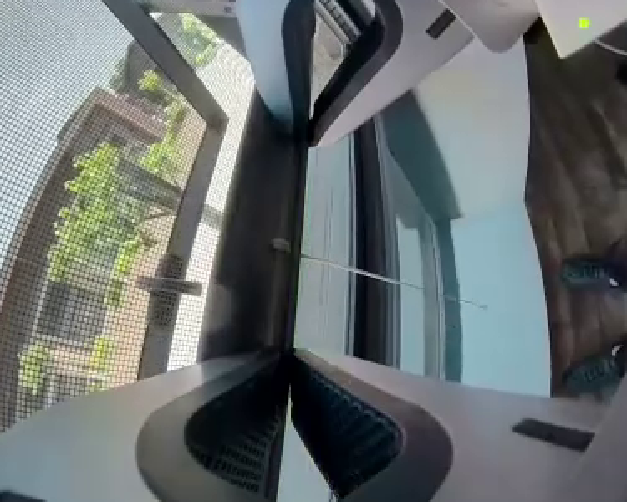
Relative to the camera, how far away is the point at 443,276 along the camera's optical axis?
2.943 ft

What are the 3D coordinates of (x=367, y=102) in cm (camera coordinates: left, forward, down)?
(-2.7, 10.9, -7.0)

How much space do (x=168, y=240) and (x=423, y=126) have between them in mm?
589

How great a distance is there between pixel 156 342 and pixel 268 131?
0.37 meters

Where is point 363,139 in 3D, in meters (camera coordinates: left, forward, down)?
(-0.058, 0.266, -0.123)

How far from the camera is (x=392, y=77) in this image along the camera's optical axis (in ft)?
0.31

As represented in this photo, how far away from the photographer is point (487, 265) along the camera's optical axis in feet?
2.66

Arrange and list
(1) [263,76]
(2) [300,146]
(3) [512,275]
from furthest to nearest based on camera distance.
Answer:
(3) [512,275] → (2) [300,146] → (1) [263,76]

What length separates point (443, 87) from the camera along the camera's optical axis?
426mm

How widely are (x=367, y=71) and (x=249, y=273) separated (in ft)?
0.34

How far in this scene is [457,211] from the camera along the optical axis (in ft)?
2.85

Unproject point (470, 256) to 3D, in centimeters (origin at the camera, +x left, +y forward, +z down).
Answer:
(-56.8, 85.5, 2.8)

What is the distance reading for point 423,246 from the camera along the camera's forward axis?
2.813 feet

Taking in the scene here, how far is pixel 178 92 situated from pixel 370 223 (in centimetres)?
43.5

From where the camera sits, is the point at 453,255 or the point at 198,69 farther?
the point at 453,255

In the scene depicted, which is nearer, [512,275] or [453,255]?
[512,275]

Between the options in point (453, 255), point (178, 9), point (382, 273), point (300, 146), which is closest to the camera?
point (300, 146)

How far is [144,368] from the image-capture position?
1.043 ft

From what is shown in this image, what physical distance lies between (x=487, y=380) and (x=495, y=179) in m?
0.63

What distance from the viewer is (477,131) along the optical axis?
0.52m

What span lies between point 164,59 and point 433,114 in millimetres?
560

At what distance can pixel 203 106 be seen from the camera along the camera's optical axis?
430 millimetres

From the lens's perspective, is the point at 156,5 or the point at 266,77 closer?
the point at 266,77
